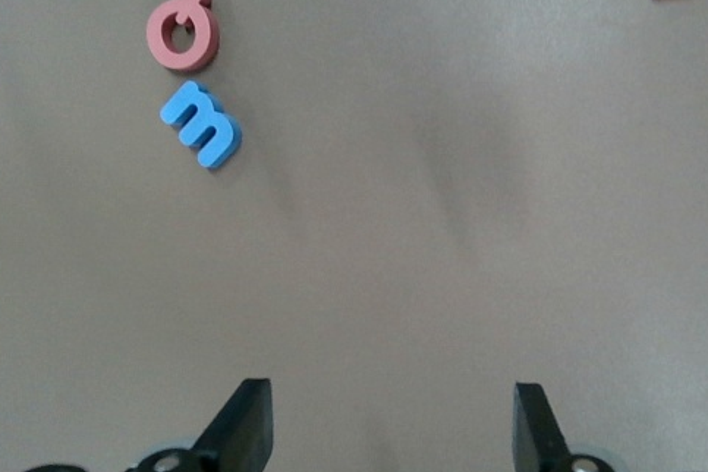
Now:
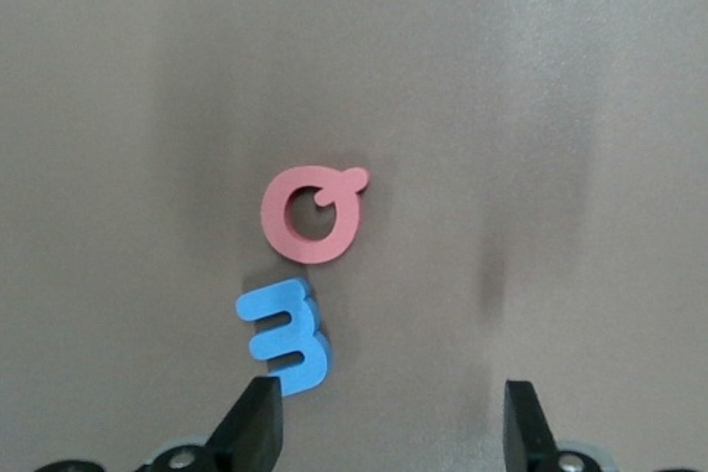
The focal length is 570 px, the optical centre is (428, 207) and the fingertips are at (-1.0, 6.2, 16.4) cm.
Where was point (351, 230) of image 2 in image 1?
[207, 33]
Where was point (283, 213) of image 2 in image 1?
[162, 39]
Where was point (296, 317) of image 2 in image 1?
[199, 105]
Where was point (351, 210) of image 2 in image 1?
[202, 18]
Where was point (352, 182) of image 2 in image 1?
out of view
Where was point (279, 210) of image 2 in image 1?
[158, 38]
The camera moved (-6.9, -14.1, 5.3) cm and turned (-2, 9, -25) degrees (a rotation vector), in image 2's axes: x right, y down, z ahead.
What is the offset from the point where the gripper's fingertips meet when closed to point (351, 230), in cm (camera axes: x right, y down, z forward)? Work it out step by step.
Same point in image 1: (207, 33)
Lens distortion: small
With the camera's turn undone = (207, 33) rotated by (2, -9, 25) degrees = (205, -105)
Parallax in y = -105 - 230 = -335 px
Pixels from centre = -105 - 207 = -312 px
Depth = (focal length * move down - pixels from centre * move ahead) / parallax = (570 * (-14.1) - (-312) * 5.3) / (-335) = (-8037 - (-1653.6)) / (-335) = -6383.4 / (-335) = 19.1 cm
Right of the camera = (x - centre x) * depth / focal length = (351 - 428) * 19.1 / 570 = -2.6 cm
Down from the camera = (y - centre y) * depth / focal length = (230 - 207) * 19.1 / 570 = 0.8 cm
Offset = (right, down, depth) - fingertips = (-2.6, 0.8, 19.1) - (-1.0, 6.2, 16.4) = (-1.6, -5.4, 2.7) cm
Between the fingers? no
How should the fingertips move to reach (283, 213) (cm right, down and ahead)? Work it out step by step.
Same point in image 1: (162, 39)
Lens distortion: small
With the camera's turn undone = (162, 39) rotated by (2, -9, 25) degrees = (155, -123)
Parallax in y = -123 - 213 = -336 px
Pixels from centre = -123 - 207 = -330 px
Depth = (focal length * move down - pixels from centre * move ahead) / parallax = (570 * (-14.1) - (-330) * 5.3) / (-336) = (-8037 - (-1749)) / (-336) = -6288 / (-336) = 18.7 cm
Right of the camera = (x - centre x) * depth / focal length = (283 - 428) * 18.7 / 570 = -4.8 cm
Down from the camera = (y - centre y) * depth / focal length = (213 - 207) * 18.7 / 570 = 0.2 cm
Offset = (right, down, depth) - fingertips = (-4.8, 0.2, 18.7) - (-1.0, 6.2, 16.4) = (-3.8, -6.0, 2.3) cm
Between the fingers? no
